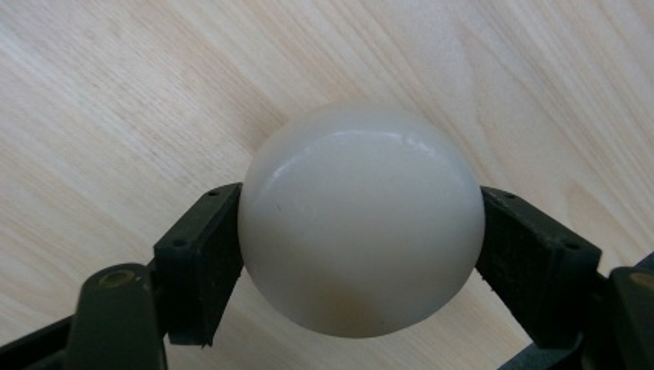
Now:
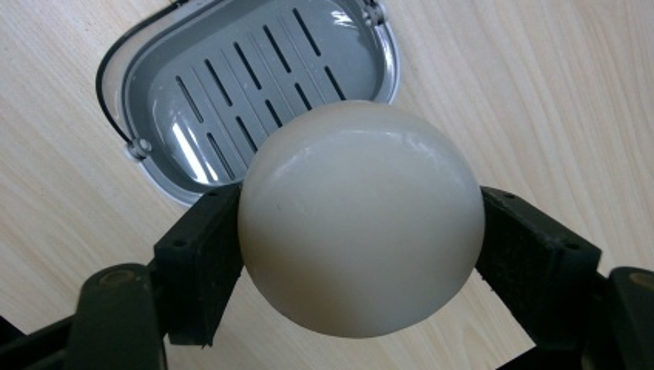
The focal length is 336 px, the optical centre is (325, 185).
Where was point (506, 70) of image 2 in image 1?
out of view
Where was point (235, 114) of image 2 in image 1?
out of view
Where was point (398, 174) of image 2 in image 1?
moved
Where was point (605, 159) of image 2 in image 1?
out of view
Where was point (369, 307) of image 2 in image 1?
moved
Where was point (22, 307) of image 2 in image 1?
out of view
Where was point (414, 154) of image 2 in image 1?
moved
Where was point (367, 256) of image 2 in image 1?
moved
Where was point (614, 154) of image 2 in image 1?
out of view
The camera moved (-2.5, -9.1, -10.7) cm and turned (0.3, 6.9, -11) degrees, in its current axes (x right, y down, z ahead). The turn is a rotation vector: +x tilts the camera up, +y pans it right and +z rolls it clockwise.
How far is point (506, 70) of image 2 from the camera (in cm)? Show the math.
Same point in image 1: out of view, so can't triangulate
Estimated depth ≈ 20.7 cm
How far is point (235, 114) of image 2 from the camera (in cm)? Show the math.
Same point in image 1: out of view, so can't triangulate
Estimated depth ≈ 16.6 cm
